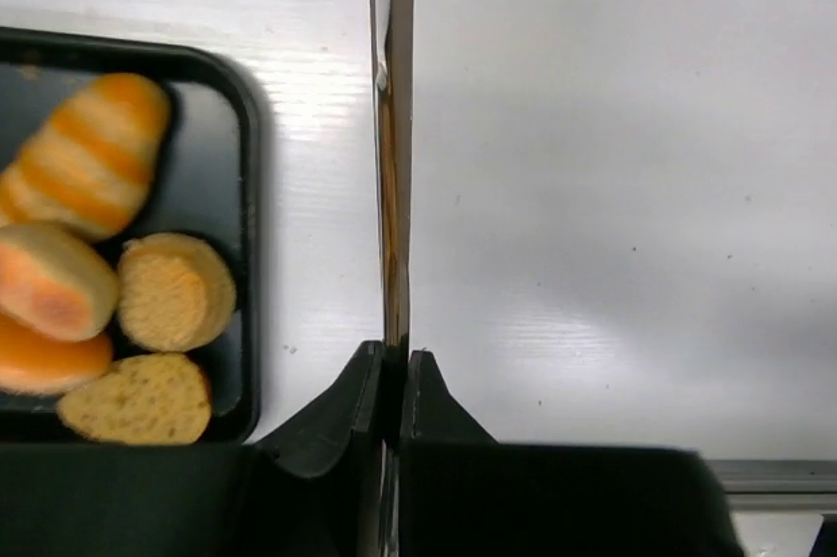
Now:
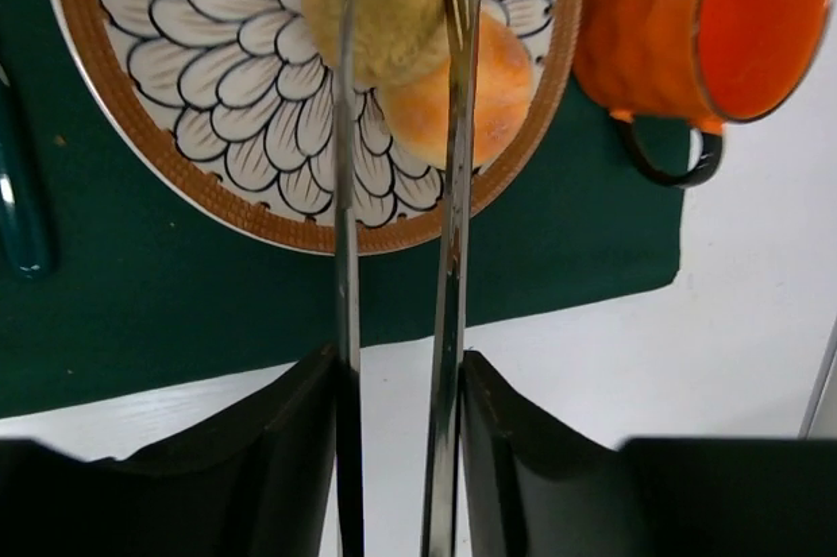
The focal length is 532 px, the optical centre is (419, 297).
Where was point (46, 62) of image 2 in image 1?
out of view
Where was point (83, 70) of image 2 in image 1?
out of view
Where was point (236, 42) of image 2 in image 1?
out of view
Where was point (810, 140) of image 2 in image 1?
out of view
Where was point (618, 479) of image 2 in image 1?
on the gripper
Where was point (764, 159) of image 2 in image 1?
out of view
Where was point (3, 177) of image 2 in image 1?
out of view
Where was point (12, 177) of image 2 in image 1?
out of view
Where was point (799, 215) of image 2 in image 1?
out of view
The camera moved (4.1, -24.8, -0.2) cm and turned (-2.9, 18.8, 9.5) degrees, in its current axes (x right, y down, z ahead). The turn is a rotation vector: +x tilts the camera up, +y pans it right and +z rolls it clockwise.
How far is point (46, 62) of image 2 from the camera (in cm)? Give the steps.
In image 1: out of view, so can't triangulate
Depth by eye ≈ 19.0 cm
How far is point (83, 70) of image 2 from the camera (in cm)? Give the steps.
In image 1: out of view, so can't triangulate
Depth by eye ≈ 16.8 cm
